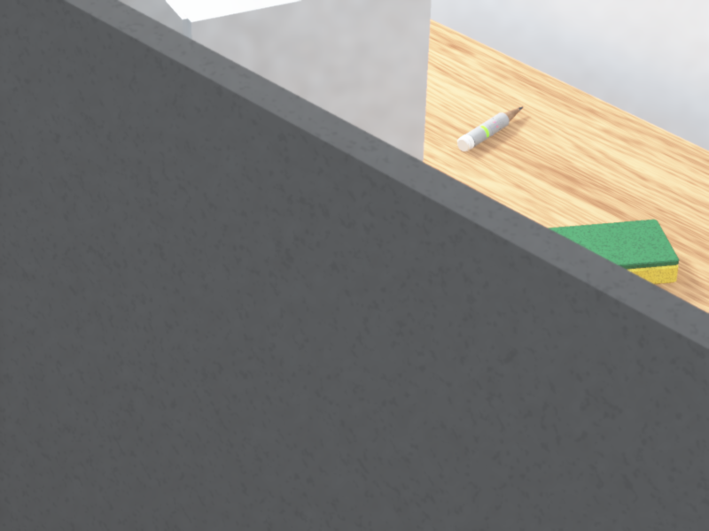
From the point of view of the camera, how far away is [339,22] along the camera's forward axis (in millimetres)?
1443

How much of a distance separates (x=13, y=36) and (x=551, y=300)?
0.373 metres

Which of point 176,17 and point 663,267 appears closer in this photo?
point 176,17

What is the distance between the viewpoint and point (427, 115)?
7.132 ft

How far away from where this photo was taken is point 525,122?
7.109 feet

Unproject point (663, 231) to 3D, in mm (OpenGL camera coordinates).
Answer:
(280, 31, -1957)

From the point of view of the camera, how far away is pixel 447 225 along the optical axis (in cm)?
93.6

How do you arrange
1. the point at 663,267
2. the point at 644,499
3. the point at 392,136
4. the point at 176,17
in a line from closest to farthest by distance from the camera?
the point at 644,499, the point at 176,17, the point at 392,136, the point at 663,267

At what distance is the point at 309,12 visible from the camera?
142.8 centimetres

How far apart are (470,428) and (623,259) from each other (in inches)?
37.71

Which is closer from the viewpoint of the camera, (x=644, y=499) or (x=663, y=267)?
(x=644, y=499)

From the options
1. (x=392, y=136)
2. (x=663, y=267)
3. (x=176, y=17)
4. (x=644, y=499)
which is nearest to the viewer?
(x=644, y=499)

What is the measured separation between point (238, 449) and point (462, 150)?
102.1 cm

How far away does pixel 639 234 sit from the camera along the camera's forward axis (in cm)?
195.2

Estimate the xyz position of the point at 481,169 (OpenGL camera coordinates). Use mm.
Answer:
(123, 93, -2089)

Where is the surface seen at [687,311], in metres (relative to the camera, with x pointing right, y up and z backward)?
(0.134, -0.019, -0.871)

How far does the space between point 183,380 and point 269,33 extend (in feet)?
1.158

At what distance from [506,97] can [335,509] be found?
1173 millimetres

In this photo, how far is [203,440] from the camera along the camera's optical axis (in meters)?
1.152

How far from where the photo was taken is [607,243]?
1.937 m

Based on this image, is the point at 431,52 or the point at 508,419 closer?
the point at 508,419

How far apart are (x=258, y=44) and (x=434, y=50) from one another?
885 millimetres

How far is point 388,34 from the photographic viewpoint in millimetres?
1466
